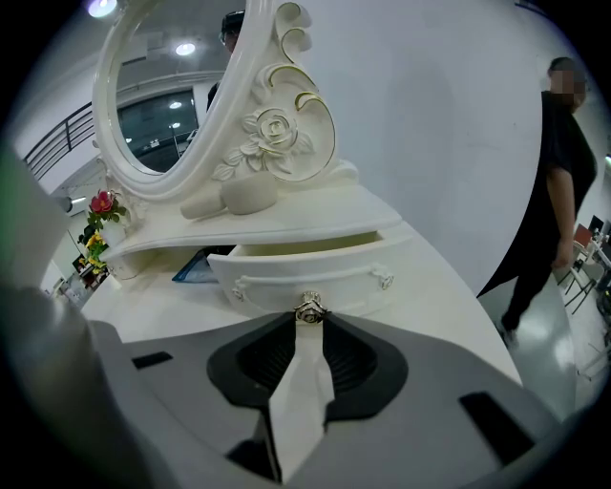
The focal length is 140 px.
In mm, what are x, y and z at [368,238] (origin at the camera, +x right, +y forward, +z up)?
(59, 136, 5)

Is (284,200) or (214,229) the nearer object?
(214,229)

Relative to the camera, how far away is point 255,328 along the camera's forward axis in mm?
79

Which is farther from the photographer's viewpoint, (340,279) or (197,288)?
(197,288)

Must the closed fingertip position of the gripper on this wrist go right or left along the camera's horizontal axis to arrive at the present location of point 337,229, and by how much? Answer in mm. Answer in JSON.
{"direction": "right", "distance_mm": 32}

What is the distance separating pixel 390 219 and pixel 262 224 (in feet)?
0.41

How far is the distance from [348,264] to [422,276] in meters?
0.14

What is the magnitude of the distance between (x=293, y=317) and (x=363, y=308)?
0.214 ft

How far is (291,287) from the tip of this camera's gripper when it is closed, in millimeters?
19

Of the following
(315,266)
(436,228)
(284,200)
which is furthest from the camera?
(436,228)

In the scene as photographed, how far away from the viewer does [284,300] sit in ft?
0.37

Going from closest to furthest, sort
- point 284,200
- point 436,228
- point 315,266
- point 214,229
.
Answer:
point 315,266
point 214,229
point 284,200
point 436,228

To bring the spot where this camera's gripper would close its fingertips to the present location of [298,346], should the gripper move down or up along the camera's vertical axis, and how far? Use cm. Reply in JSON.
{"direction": "down", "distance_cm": 4.9}

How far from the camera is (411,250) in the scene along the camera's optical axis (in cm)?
20.9

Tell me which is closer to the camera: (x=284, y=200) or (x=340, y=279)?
(x=340, y=279)

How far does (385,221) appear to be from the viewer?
122 mm

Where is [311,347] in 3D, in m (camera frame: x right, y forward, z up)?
(0.004, 0.123, -0.101)

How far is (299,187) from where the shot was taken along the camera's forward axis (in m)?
0.23

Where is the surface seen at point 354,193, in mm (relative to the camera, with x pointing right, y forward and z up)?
(65, 190, 70)

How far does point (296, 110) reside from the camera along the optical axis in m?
0.16

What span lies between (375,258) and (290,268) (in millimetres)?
67

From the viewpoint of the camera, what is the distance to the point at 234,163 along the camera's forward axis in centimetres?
20.6

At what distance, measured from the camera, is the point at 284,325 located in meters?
0.09

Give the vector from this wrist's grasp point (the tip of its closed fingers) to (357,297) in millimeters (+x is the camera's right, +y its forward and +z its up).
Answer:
(49, 10, 7)

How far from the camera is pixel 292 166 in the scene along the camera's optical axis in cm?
20.9

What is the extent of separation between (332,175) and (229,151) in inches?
6.74

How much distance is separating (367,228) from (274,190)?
0.12m
